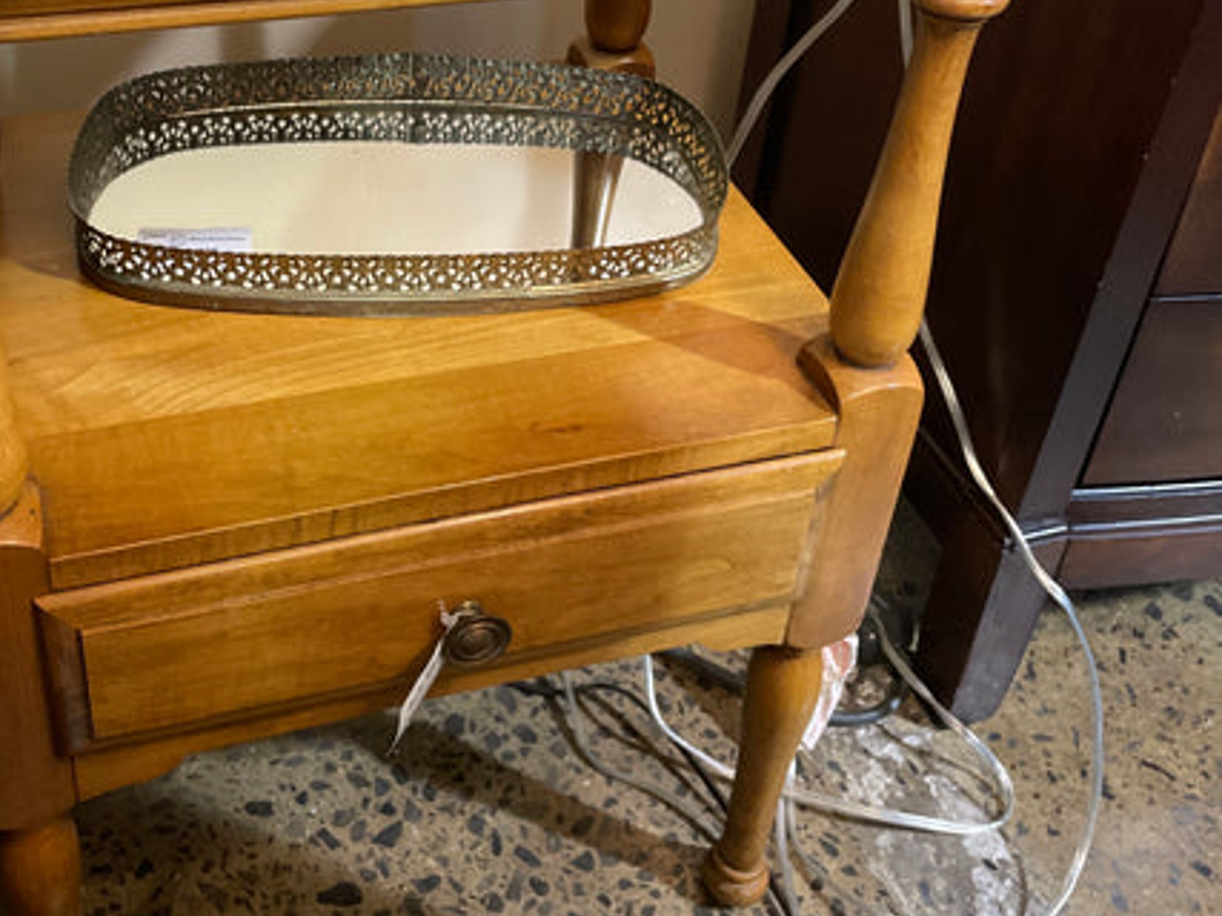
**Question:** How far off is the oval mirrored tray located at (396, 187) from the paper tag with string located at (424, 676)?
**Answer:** around 26.8 cm

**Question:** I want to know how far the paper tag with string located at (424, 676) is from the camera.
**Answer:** around 97.1 cm

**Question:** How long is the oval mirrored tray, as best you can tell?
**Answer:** around 34.6 cm

